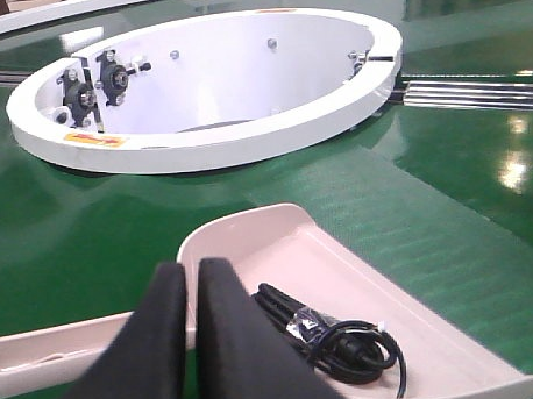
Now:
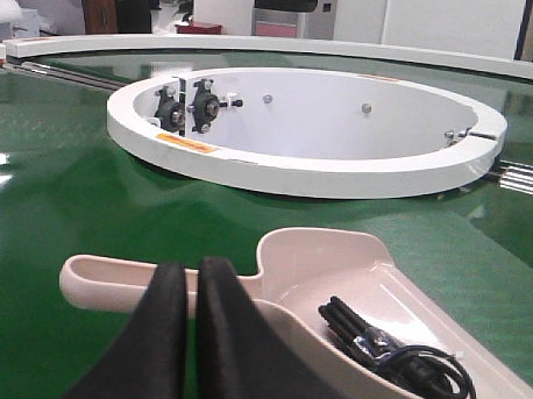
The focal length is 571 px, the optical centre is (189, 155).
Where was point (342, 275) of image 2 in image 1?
[269, 248]
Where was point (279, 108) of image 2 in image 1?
[188, 61]
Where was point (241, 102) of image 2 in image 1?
[149, 65]
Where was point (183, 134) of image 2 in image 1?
[98, 114]
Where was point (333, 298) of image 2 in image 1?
[261, 285]
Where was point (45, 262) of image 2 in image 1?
out of view
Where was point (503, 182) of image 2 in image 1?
[406, 99]
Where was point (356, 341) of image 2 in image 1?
[289, 328]
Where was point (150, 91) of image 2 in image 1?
[51, 81]
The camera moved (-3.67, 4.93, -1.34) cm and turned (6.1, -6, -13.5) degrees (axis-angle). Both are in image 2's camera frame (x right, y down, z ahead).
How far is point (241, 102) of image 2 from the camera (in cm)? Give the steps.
In image 1: (149, 65)
Lens distortion: small
Corrected for the turn = (149, 65) rotated by (-6.1, 6, 13.5) degrees = (223, 126)
Shift in y = 126 − 102 = 24 px
Pixels from centre = 126 − 155 = -29 px
Depth = (focal length × move down − pixels from centre × move ahead) ÷ shift = (571 × 4.93 − (-29) × (-1.34)) ÷ 24 = (2815.03 − 38.86) ÷ 24 = 2776.17 ÷ 24 = 115.7 cm
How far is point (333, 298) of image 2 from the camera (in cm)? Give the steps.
In image 1: (261, 285)
Lens distortion: small
Corrected for the turn = (261, 285) rotated by (-6.1, 6, 13.5) degrees = (284, 374)
Shift in y = 374 − 298 = 76 px
Pixels from centre = 374 − 155 = 219 px
Depth = (focal length × move down − pixels from centre × move ahead) ÷ shift = (571 × 4.93 − 219 × (-1.34)) ÷ 76 = (2815.03 − (-293.46)) ÷ 76 = 3108.49 ÷ 76 = 40.9 cm
